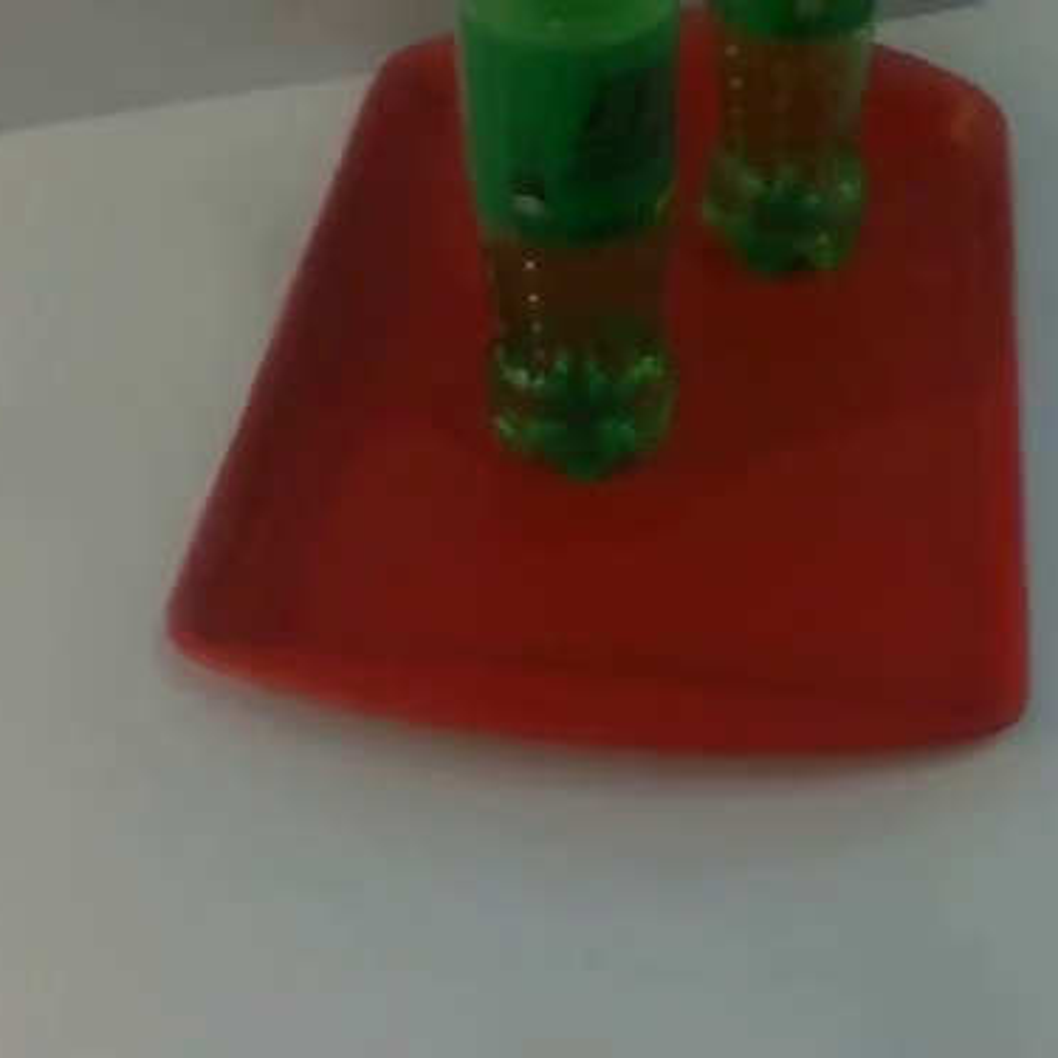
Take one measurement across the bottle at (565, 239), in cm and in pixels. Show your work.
Physical span ~ 5.5 cm
Endpoints: (483, 239), (670, 239)
Span in the image = 670 - 483 = 187 px
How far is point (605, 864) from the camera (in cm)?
47.4
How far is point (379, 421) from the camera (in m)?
0.583
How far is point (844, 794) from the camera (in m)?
0.492
